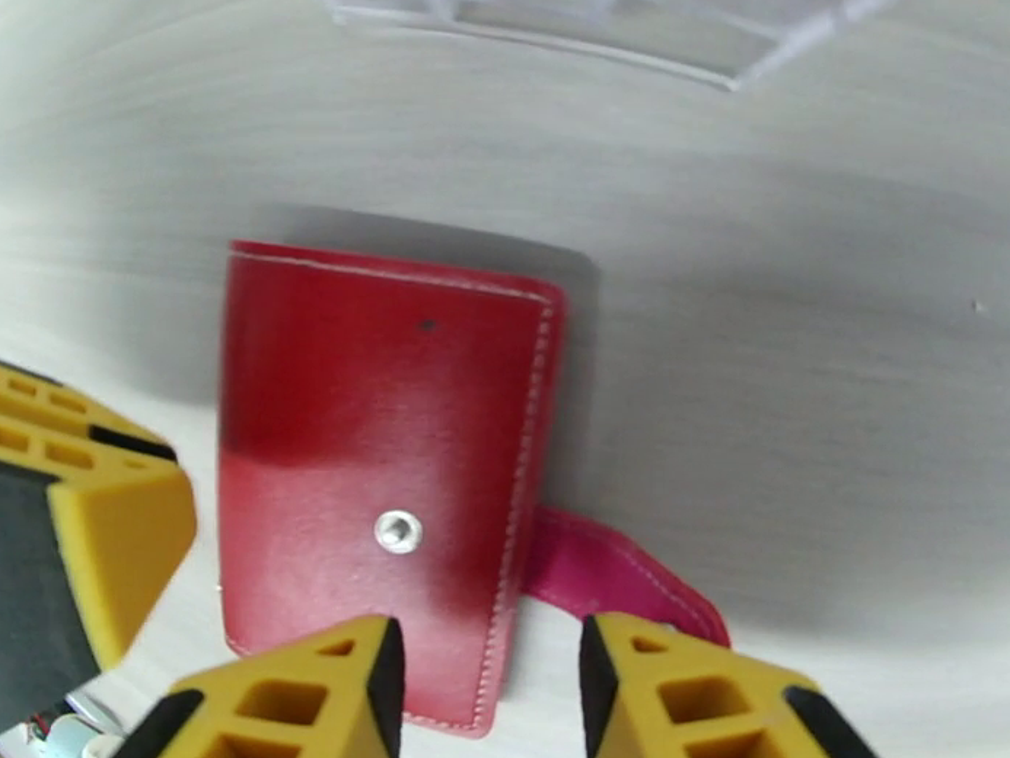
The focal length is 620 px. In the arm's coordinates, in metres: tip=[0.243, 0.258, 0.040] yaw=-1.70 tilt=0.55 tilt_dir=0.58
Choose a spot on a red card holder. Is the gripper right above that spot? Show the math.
Red card holder: pixel (389, 384)
Where the gripper would land: (560, 583)
Gap right in the picture ≈ -0.031 m
Gap up in the picture ≈ 0.039 m
Picture right, in the arm's axes = (cos(yaw), sin(yaw)) = (cos(-1.70), sin(-1.70)) = (-0.129, -0.992)
Picture up, in the arm's axes = (-sin(yaw), cos(yaw)) = (0.992, -0.129)
Move = gap right × picture right + gap up × picture up = -0.031 × (-0.129, -0.992) + 0.039 × (0.992, -0.129) = (0.043, 0.026) m
Target = tip + move = (0.243, 0.258) + (0.043, 0.026) = (0.286, 0.284) m
Length of the move = √(0.043² + 0.026²) = 0.050 m
Lined up (within 0.02 m)? 0.050 ≥ 0.02, so no
